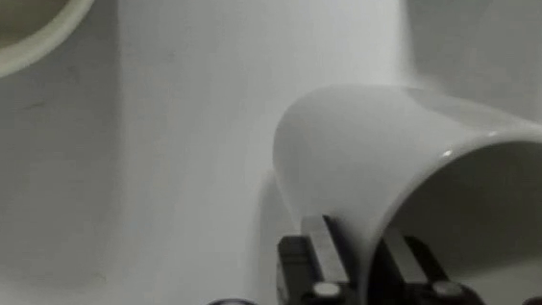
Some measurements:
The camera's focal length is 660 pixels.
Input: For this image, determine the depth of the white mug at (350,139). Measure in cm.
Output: 18.8 cm
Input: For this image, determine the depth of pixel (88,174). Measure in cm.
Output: 26.3 cm
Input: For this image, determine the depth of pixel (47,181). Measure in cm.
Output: 26.0 cm
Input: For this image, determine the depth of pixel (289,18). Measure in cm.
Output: 26.5 cm
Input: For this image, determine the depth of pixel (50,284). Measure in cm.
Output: 27.1 cm
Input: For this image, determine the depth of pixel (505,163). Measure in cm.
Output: 20.6 cm
